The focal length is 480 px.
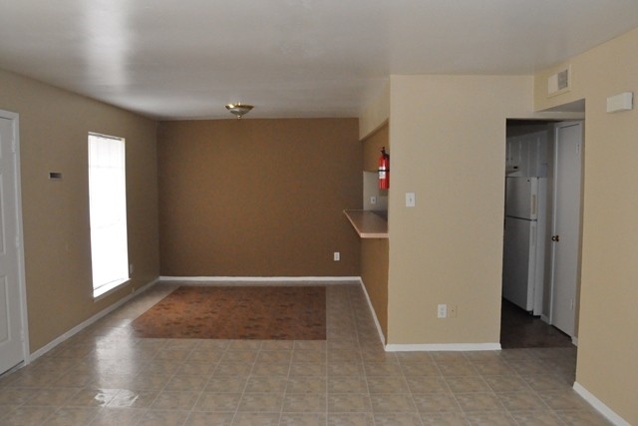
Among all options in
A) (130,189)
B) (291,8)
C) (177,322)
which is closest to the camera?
(291,8)

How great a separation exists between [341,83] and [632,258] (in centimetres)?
258

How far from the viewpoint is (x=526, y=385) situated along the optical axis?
3467 millimetres

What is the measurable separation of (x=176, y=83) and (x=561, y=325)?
13.9 ft

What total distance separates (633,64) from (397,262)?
2.17 metres

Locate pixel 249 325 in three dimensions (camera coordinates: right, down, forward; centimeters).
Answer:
(-71, 116, 494)

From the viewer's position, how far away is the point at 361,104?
5523mm

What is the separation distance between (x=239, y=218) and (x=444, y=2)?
5145 millimetres

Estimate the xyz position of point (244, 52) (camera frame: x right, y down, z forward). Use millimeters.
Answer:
(-487, -1053, 3162)

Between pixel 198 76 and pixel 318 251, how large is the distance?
12.0ft

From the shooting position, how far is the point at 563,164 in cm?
471

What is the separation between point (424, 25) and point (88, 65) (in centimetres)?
242

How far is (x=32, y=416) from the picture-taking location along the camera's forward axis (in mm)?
3049

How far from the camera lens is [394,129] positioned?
400cm

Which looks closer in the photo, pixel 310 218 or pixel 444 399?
pixel 444 399

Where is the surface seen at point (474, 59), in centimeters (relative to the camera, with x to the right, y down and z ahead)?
(110, -109, 341)

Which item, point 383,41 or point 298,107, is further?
point 298,107

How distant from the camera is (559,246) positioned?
15.6 ft

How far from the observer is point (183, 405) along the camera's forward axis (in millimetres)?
3195

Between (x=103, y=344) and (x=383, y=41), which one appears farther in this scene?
(x=103, y=344)

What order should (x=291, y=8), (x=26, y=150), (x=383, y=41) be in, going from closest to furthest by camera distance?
(x=291, y=8) → (x=383, y=41) → (x=26, y=150)

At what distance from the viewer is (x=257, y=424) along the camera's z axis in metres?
2.96

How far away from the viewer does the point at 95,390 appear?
11.3 feet
